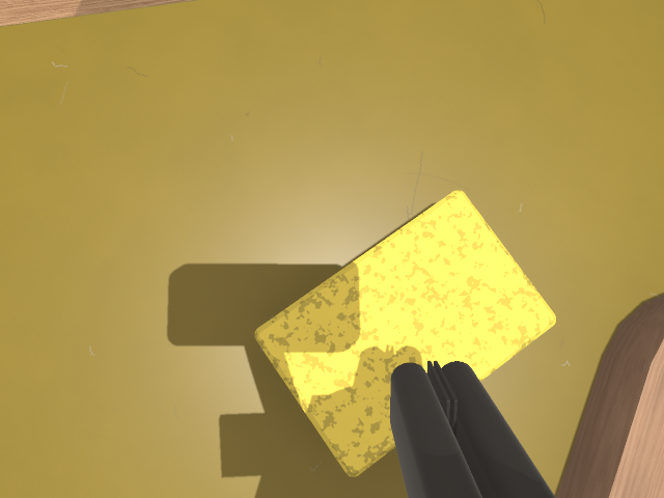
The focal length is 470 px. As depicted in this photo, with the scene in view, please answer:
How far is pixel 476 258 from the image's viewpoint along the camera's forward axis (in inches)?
7.21

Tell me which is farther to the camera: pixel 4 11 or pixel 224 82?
pixel 4 11

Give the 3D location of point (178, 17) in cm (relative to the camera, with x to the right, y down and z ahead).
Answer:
(-7.3, -11.0, 22.3)

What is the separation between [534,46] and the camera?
9.07 inches

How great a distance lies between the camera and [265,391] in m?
0.20

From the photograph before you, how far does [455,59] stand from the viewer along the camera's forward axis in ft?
0.74

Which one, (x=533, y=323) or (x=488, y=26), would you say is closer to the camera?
(x=533, y=323)

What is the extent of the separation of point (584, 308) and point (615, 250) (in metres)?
0.03

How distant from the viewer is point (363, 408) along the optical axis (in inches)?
6.81

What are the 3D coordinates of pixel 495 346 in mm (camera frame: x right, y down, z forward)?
(62, 37, 179)

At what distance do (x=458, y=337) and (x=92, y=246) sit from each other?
160 mm

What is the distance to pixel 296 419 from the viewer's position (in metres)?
0.20

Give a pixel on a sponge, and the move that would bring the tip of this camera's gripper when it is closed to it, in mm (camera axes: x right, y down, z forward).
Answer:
(398, 319), offset (-3, -16, 46)

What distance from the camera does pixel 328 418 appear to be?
6.77 inches

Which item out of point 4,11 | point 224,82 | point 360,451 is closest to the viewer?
point 360,451

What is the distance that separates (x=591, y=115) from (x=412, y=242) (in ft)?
0.40

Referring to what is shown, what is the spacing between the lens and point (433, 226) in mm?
184
